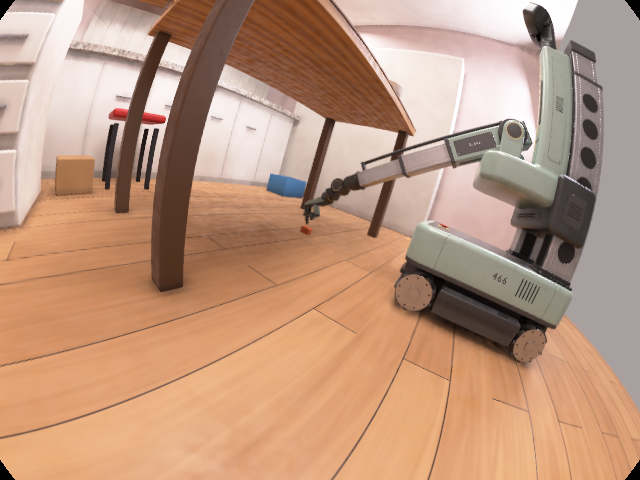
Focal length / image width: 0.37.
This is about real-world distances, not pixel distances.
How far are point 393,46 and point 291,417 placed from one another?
324.6 cm

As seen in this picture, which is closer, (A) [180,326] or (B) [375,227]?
(A) [180,326]

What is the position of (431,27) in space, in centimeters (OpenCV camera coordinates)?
(132.5, -252.5, 173.0)

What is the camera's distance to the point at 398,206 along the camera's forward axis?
2019 millimetres

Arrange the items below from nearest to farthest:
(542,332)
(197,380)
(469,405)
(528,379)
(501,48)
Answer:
(197,380), (469,405), (528,379), (542,332), (501,48)

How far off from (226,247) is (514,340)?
950mm

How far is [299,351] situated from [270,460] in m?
0.216

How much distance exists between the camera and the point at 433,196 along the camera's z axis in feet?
6.294

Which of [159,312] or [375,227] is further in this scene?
[375,227]

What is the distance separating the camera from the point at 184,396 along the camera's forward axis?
0.740 ft

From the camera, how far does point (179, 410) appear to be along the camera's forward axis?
20.2cm

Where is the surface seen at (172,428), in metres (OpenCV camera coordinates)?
(-0.176, 0.225, 0.174)

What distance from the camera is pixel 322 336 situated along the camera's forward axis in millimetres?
450

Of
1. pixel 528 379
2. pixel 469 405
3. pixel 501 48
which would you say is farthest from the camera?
pixel 501 48

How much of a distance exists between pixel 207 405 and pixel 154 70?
3.378ft

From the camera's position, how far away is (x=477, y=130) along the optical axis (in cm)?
65.9

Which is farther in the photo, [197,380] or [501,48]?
[501,48]

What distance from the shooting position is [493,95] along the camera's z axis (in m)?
1.580

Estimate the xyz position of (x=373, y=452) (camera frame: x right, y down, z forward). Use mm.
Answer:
(72, 285, 216)

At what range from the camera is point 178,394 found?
8.82 inches

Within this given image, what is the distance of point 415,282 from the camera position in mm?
626

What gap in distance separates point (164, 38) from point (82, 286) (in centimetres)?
89.2

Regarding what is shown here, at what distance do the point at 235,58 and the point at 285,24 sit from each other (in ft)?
1.422
